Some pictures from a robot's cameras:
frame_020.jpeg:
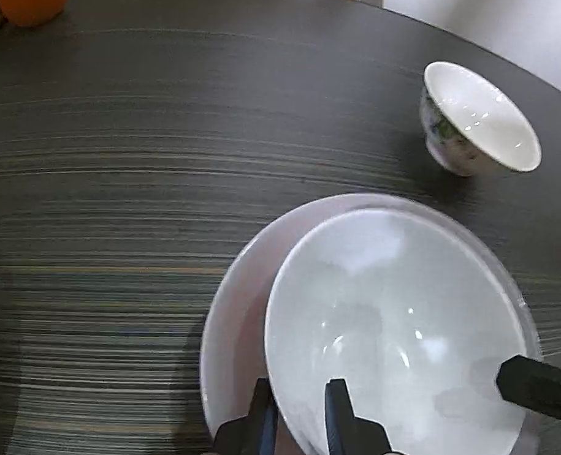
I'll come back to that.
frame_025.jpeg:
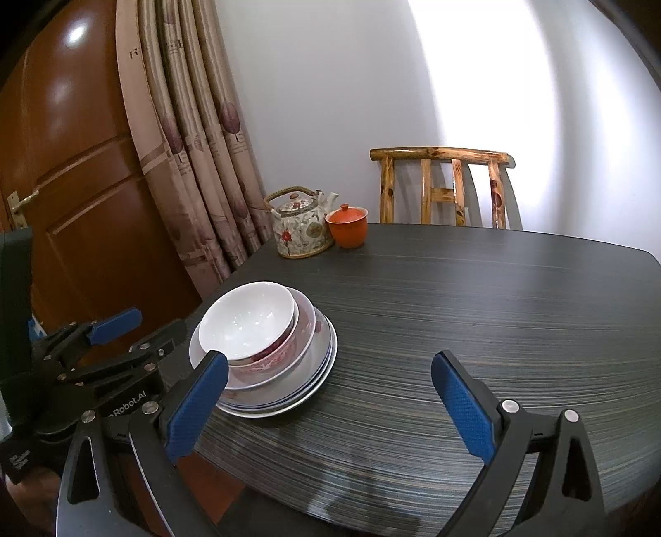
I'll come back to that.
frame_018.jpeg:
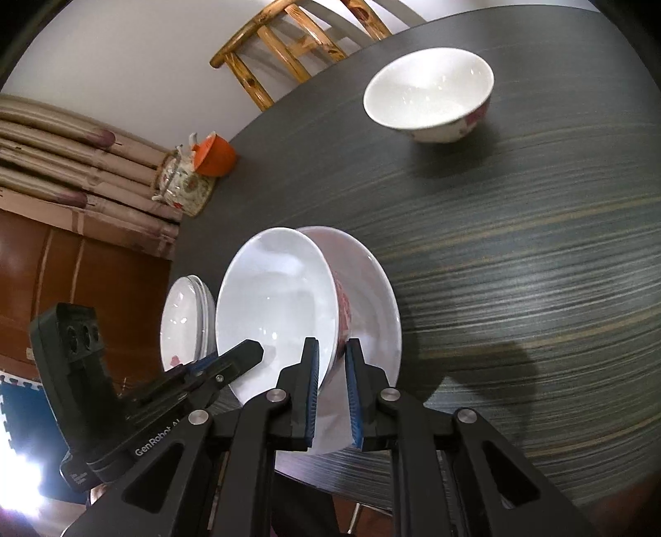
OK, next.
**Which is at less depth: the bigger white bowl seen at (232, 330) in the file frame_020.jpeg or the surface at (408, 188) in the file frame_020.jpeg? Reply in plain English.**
The bigger white bowl seen at (232, 330) in the file frame_020.jpeg is closer to the camera.

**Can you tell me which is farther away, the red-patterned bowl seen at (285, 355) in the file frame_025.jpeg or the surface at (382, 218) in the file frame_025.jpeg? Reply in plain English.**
My answer is the surface at (382, 218) in the file frame_025.jpeg.

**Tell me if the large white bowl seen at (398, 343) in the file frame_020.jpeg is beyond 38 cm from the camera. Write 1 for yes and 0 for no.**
0

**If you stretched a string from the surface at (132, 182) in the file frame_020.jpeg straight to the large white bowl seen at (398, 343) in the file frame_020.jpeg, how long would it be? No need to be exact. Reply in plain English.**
~16 cm

